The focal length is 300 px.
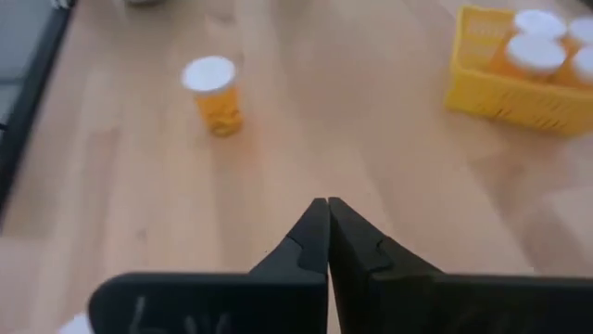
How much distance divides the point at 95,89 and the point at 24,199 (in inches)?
5.63

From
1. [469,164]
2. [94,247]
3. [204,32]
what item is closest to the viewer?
[94,247]

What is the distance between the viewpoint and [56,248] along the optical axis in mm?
242

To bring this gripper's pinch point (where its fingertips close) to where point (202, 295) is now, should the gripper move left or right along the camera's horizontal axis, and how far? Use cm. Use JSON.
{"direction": "left", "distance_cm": 2.1}

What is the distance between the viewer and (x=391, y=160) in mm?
286

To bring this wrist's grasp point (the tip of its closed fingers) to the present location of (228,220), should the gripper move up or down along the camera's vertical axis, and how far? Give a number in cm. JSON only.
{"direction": "down", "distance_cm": 2.7}

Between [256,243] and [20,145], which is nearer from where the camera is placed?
[256,243]

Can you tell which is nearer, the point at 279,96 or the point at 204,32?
the point at 279,96

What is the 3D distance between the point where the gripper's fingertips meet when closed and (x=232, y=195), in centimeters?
17.2

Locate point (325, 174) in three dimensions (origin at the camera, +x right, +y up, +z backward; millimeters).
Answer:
(28, -8, -278)

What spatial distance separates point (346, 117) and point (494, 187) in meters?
0.151

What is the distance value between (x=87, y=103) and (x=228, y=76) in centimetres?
19.1

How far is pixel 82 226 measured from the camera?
25.2cm

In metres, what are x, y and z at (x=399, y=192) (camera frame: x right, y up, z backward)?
(0.093, -0.023, -0.267)

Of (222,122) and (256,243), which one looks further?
(222,122)

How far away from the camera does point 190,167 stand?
285 millimetres

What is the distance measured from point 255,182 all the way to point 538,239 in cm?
24.0

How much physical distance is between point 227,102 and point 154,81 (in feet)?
0.451

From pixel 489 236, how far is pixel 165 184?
282 millimetres

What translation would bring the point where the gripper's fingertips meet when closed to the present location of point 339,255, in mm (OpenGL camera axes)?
(2, -6, 27)

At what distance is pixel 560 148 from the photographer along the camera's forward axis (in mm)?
291

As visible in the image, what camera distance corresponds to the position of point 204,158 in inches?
11.41

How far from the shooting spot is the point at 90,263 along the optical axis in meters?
0.235

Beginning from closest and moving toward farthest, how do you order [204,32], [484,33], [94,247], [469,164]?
[94,247], [469,164], [484,33], [204,32]

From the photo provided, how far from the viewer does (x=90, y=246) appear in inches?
9.56

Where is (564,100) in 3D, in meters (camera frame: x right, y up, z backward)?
(0.230, 0.056, -0.254)

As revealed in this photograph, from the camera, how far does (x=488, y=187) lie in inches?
10.56
